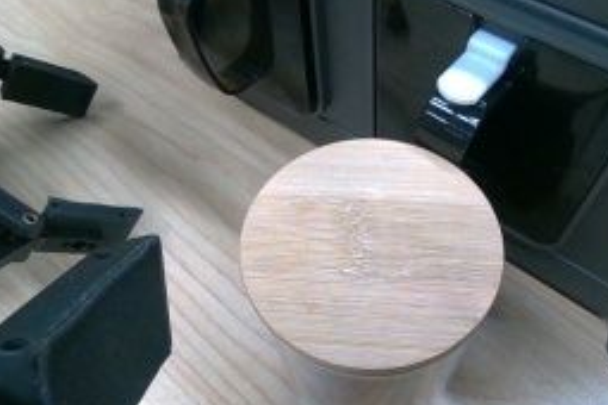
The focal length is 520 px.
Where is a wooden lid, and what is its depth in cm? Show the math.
Position in the image: (373, 251)
Edge pixels: (242, 256), (501, 256)
Size in the image = 501 − 242 = 259 px
True size ≈ 6.6 cm
Distance from the camera = focal length × true size / size in the image = 520 × 6.6 / 259 = 13.3 cm
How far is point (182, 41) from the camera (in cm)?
19.3
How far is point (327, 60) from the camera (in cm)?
19.8
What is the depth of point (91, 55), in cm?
30.7
